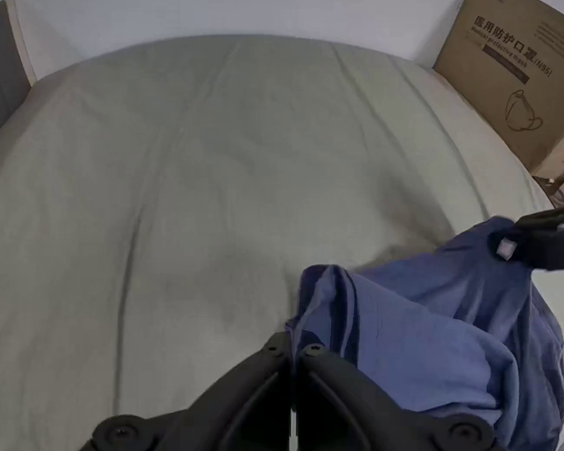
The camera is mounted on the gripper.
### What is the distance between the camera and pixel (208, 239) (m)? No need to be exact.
~0.24 m

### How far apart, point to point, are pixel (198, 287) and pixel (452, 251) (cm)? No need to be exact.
~27 cm

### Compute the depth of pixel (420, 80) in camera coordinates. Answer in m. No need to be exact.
~0.60 m

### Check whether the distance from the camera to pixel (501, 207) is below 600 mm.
Yes

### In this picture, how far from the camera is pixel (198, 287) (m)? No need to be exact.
~0.21 m

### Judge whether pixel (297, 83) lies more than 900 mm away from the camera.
No

